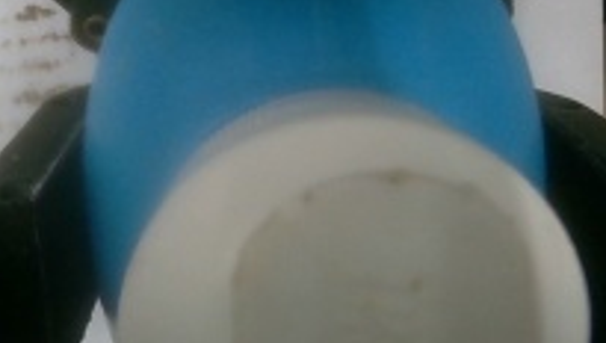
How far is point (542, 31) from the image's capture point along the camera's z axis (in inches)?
10.73

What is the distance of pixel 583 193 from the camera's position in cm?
10.8

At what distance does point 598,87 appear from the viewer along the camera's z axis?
11.07 inches

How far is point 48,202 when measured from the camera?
9.0 cm

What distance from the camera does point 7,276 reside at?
0.089m

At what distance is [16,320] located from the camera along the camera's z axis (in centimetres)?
9.2

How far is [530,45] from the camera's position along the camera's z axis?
27.4 cm

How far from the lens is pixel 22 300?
0.091 m

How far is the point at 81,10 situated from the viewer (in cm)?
8.3
